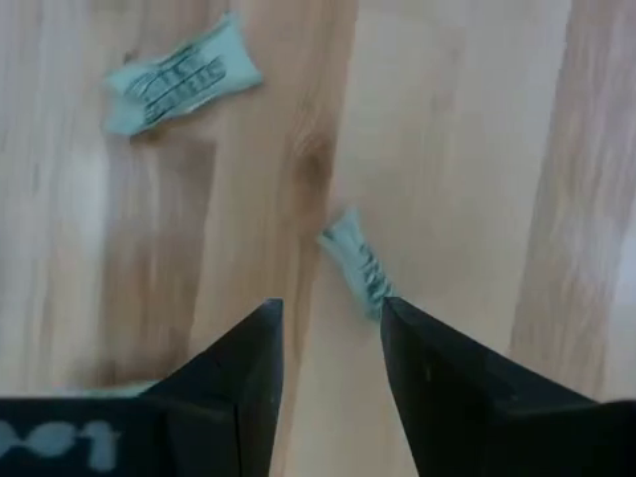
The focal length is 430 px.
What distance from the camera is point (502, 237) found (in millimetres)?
180

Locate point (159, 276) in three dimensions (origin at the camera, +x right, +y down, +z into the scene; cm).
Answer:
(-5.8, 1.4, 15.5)

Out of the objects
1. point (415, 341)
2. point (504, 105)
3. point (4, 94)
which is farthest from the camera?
point (504, 105)

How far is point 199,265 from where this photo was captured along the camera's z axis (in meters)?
0.158

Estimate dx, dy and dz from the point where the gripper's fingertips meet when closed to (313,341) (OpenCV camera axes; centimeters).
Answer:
(-0.7, 2.0, 5.8)

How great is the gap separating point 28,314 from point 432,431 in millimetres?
143

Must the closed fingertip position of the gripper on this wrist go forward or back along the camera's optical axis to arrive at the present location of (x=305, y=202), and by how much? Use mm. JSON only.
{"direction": "forward", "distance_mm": 54}

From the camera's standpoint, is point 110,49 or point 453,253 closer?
point 110,49

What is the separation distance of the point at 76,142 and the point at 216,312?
79mm

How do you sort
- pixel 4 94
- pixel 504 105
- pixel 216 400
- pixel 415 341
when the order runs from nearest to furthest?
1. pixel 216 400
2. pixel 415 341
3. pixel 4 94
4. pixel 504 105

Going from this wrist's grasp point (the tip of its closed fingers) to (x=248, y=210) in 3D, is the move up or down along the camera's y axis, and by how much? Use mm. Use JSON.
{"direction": "up", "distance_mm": 31}

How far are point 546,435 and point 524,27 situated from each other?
0.573 feet

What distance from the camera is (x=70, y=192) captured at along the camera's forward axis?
0.485ft

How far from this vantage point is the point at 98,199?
15.0 cm

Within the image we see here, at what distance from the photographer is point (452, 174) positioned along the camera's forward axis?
0.571 feet

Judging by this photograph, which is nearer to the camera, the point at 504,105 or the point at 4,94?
the point at 4,94

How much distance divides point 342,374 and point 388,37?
0.132 metres

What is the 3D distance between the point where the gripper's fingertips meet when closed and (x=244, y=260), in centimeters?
6.2

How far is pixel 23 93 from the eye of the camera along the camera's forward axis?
143 mm

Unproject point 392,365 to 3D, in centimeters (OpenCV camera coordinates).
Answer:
(1.7, 2.8, 9.7)

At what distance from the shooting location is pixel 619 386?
0.642 ft

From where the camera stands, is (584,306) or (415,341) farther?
(584,306)

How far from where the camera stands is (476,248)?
178 mm

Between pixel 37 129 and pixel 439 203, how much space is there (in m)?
0.151

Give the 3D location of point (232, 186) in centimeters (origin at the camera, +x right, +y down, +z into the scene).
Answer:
(-3.2, -1.9, 15.8)

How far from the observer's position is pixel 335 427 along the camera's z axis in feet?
0.564
